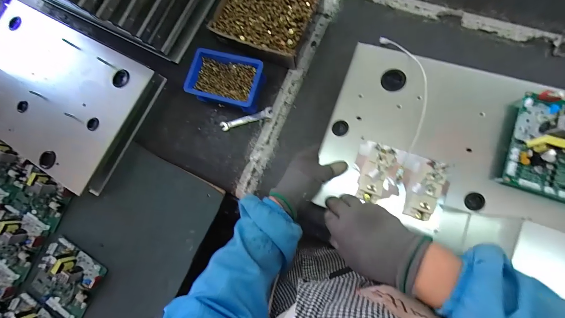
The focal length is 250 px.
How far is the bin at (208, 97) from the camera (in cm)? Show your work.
Opposite edges: (188, 70), (260, 88)
Real size across the view: about 15.8 cm
Size in the image = sqrt((260 - 188)^2 + (88 - 70)^2) = 74 px
Depth = focal length * real size / size in the image = 250 * 15.8 / 74 = 53.4 cm
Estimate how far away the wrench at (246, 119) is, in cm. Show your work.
Opposite edges: (221, 128), (272, 111)
Real size across the view: about 11.7 cm
Size in the image = sqrt((272 - 221)^2 + (128 - 111)^2) = 54 px
Depth = focal length * real size / size in the image = 250 * 11.7 / 54 = 54.2 cm
